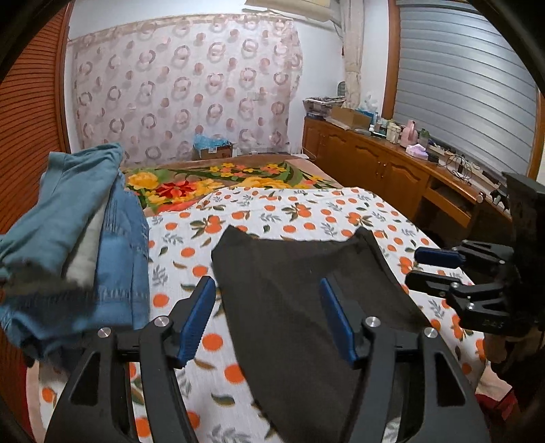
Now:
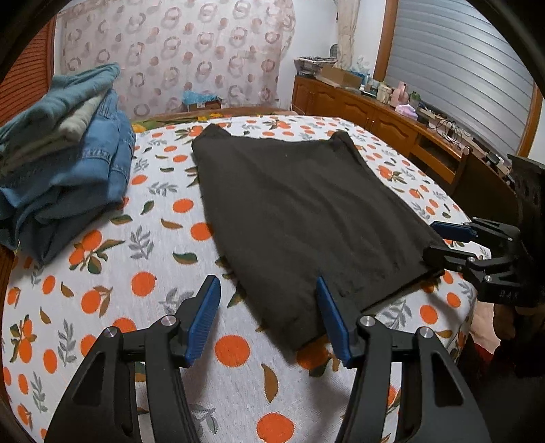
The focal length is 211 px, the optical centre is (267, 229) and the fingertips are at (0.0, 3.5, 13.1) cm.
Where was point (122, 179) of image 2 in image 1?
[144, 309]
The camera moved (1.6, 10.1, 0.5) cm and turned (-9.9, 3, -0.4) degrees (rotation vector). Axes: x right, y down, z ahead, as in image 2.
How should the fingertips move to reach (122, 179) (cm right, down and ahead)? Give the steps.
Match in image 1: (144, 309)
Lens distortion: too large to triangulate
Depth by eye ≈ 17.6 cm
Right of the camera ≈ -15.0 cm
Down from the camera ≈ -5.2 cm
Offset = (right, down, depth) − fingertips = (-15.0, -5.2, 17.6) − (0.0, 3.5, 13.1) = (-15.0, -8.7, 4.5) cm
Would closing now pinch that exact spot? no
